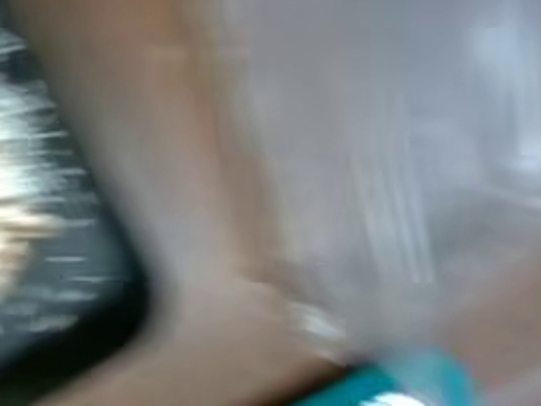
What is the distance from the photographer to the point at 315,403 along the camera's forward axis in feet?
1.16

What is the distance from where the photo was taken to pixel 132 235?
0.29 m

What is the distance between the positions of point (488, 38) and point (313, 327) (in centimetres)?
17.7

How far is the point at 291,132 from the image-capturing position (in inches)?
12.44

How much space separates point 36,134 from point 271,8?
11.8 centimetres

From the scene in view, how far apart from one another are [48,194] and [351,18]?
0.535 ft

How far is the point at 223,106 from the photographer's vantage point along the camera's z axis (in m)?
0.30

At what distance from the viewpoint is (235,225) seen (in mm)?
315

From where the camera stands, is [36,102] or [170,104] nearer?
[36,102]

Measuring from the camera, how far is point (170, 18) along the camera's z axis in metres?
0.28

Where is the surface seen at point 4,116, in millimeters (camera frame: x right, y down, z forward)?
(-106, -34, 254)

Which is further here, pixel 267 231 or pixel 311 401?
pixel 311 401

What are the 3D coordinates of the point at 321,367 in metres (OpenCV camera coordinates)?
(0.028, 0.091, 0.355)

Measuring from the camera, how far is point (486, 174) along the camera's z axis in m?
0.38

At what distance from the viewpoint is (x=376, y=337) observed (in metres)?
0.36

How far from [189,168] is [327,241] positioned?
0.08 meters

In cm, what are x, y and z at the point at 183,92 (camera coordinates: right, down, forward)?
(-3.9, -4.9, 29.0)

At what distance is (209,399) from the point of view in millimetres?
328

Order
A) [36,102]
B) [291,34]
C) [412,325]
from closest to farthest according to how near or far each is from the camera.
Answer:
[36,102] < [291,34] < [412,325]

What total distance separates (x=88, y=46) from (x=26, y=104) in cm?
3.5

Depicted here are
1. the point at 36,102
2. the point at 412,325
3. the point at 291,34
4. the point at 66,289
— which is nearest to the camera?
the point at 36,102

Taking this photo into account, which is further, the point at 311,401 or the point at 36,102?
the point at 311,401

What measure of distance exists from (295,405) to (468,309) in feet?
0.40
